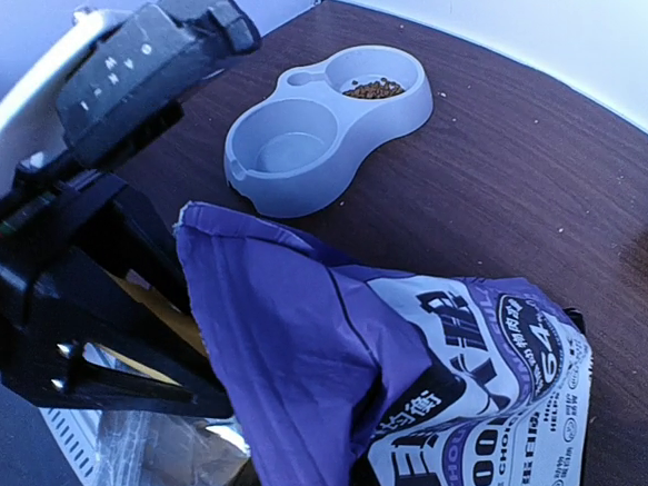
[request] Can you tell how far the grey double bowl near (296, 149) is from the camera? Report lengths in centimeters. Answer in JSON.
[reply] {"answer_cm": 45.9}
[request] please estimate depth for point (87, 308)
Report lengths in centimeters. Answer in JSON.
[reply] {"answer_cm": 8.7}
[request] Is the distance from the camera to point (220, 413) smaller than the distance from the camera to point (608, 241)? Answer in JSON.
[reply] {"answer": true}
